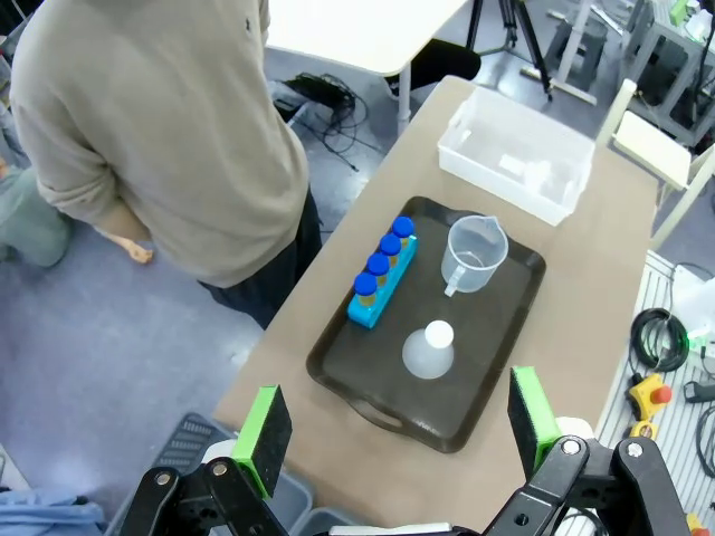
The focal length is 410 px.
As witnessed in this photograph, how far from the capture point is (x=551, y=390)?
2.061 ft

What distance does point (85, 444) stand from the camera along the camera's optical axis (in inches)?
58.02

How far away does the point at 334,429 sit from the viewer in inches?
24.60

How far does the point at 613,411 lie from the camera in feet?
2.369

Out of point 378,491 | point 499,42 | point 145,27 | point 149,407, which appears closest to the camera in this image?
point 145,27

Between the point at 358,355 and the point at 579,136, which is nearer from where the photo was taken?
the point at 358,355

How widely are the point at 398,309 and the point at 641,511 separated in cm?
62.7

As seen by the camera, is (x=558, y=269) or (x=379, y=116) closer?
(x=558, y=269)

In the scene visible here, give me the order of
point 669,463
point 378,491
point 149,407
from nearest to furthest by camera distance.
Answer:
point 378,491
point 669,463
point 149,407

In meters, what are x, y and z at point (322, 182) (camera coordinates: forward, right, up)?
(1.919, -0.189, 0.445)

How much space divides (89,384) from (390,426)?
1.699 meters

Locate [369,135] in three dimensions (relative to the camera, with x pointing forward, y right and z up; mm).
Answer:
(2010, 40, 717)

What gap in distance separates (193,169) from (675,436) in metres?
1.104

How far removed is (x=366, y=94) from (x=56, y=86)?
201.1 cm

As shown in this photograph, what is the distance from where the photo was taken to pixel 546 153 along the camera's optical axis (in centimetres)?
81.1

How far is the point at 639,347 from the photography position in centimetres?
75.9

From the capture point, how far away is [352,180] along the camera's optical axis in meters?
1.913

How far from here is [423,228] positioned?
0.754 metres

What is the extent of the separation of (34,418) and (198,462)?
174.6cm

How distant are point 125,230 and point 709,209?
2.844 m

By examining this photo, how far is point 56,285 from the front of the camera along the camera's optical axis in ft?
5.929

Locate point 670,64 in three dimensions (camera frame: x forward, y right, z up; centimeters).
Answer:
(184.6, 204.5, 139.3)

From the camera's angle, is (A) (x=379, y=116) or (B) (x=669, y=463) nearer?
(B) (x=669, y=463)
